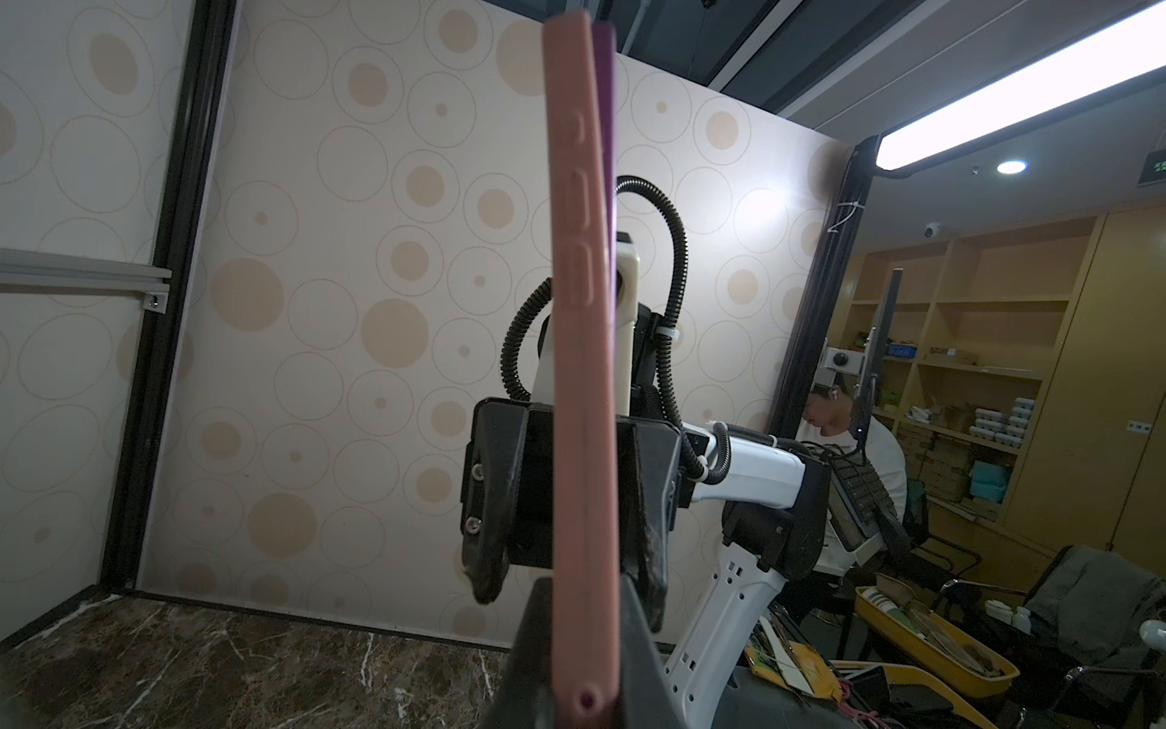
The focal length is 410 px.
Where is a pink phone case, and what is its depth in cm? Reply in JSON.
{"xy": [585, 605], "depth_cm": 6.4}
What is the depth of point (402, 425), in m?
0.685
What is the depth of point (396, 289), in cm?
66.3
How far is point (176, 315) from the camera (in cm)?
60.8
